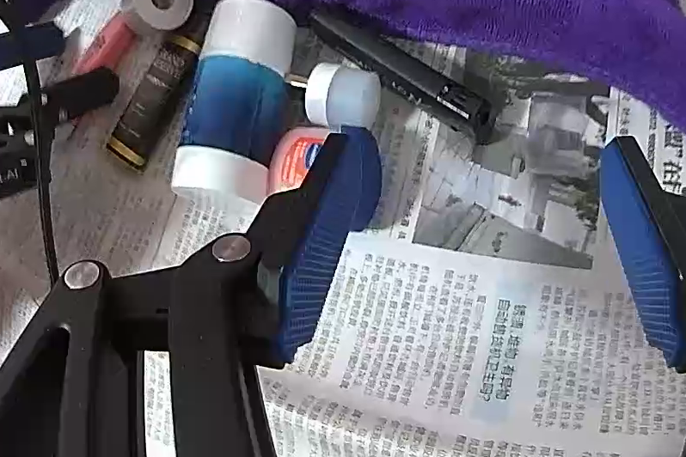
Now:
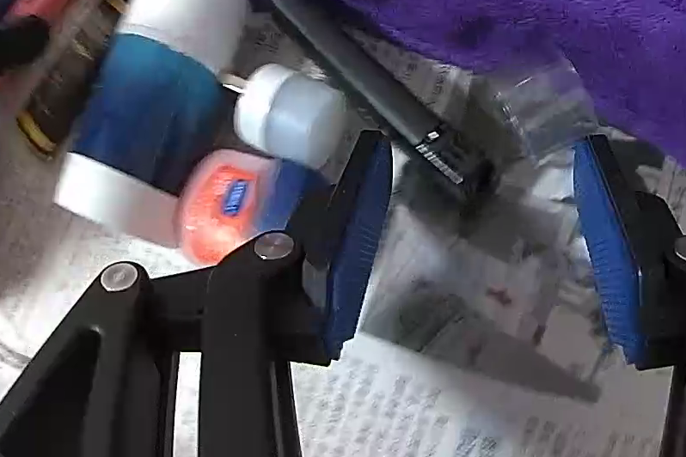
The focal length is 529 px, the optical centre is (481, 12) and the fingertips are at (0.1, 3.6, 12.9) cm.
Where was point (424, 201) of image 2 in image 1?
[446, 139]
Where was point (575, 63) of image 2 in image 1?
[537, 34]
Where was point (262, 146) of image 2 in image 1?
[325, 120]
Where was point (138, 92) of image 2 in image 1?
[227, 95]
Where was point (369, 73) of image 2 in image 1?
[394, 57]
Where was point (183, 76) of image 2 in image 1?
[259, 79]
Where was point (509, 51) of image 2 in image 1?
[490, 30]
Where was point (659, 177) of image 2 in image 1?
[609, 103]
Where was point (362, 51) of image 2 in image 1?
[388, 43]
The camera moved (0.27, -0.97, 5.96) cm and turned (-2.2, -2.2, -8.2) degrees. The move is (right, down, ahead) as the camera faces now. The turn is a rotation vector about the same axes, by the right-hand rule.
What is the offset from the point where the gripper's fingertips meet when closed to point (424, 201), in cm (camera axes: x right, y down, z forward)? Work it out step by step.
Same point in image 1: (446, 139)
Lens distortion: small
With the camera's turn undone = (446, 139) rotated by (2.2, 2.2, 8.2) degrees = (450, 113)
Shift in y = 113 − 201 = -88 px
Pixels from centre = 113 − 12 = 101 px
Depth = (focal length × move down − pixels from centre × move ahead) ÷ shift = (529 × (-0.97) − 101 × 5.96) ÷ (-88) = (-513.13 − 601.96) ÷ (-88) = -1115.09 ÷ (-88) = 12.7 cm
Right of the camera ≈ -1.4 cm
Down from the camera ≈ 4.8 cm
From the fingertips = (right, down, depth) − fingertips = (-1.4, 4.8, 12.7) − (0.1, 3.6, 12.9) = (-1.5, 1.2, -0.2) cm
Would the fingertips close on that exact spot? maybe
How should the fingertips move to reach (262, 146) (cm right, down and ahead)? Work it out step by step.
Same point in image 1: (325, 120)
Lens distortion: too large to triangulate
Depth ≈ 11.9 cm
Right of the camera ≈ -5.4 cm
Down from the camera ≈ 3.3 cm
From the fingertips = (right, down, depth) − fingertips = (-5.4, 3.3, 11.9) − (0.1, 3.6, 12.9) = (-5.5, -0.3, -1.0) cm
Would the fingertips close on that exact spot? no
